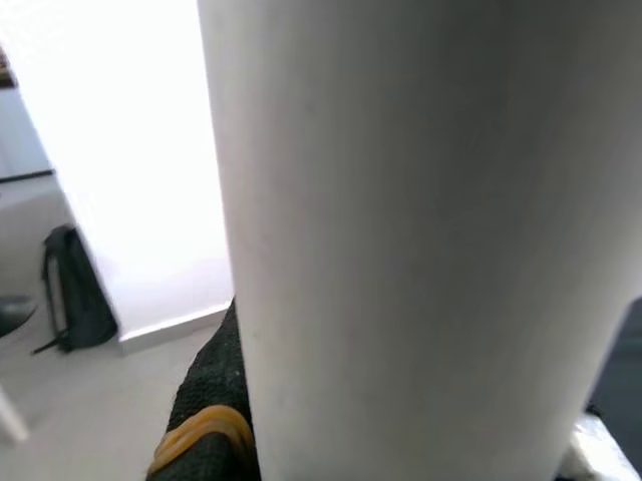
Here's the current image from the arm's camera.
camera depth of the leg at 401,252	5 cm
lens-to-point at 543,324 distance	5 cm
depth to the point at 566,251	5 cm
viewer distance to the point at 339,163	5 cm
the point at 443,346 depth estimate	5 cm
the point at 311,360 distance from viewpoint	6 cm
